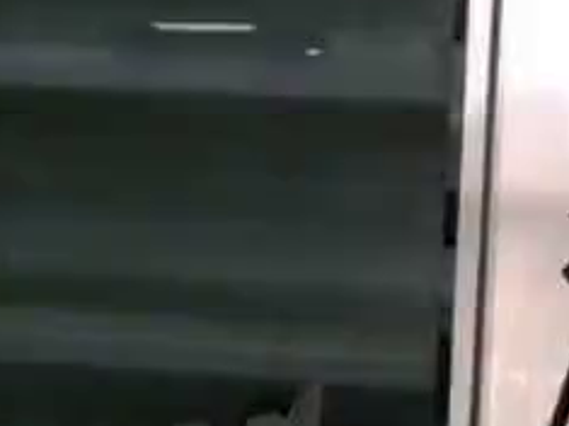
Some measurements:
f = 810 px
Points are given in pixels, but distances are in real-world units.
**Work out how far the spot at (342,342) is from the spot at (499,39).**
Roughly 0.65 meters.

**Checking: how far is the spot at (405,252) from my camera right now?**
Roughly 1.37 meters.

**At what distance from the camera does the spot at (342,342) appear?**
Roughly 1.08 meters.

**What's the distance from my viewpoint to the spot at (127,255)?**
Roughly 1.52 meters.

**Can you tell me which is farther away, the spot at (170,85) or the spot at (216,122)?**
The spot at (216,122).

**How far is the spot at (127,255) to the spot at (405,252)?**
Roughly 0.50 meters.

